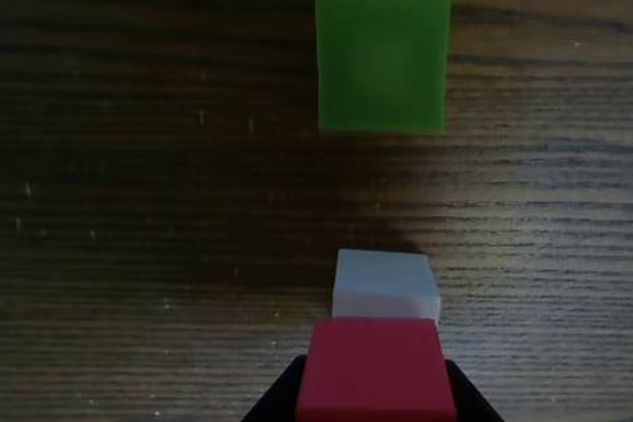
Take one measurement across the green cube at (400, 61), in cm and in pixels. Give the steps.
Real span ≈ 2.5 cm
Endpoints: (318, 61), (446, 61)
Span in pixels = 446 - 318 = 128 px
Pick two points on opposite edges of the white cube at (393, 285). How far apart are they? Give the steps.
Real span ≈ 2.5 cm
Endpoints: (334, 282), (437, 288)
Span in pixels = √((437 - 334)² + (288 - 282)²) = 103 px
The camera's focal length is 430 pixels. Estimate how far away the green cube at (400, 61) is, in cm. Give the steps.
Depth = focal length · real span / span in pixels = 430 · 2.5 / 128 = 8.4 cm
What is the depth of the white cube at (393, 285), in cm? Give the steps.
Depth = focal length · real span / span in pixels = 430 · 2.5 / 103 = 10.4 cm
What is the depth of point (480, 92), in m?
0.113
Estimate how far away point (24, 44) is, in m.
0.107
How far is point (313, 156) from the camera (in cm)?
11.8
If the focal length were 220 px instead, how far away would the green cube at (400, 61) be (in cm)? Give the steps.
Depth = focal length · real span / span in pixels = 220 · 2.5 / 128 = 4.3 cm
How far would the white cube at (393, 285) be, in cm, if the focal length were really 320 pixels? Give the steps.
Depth = focal length · real span / span in pixels = 320 · 2.5 / 103 = 7.8 cm
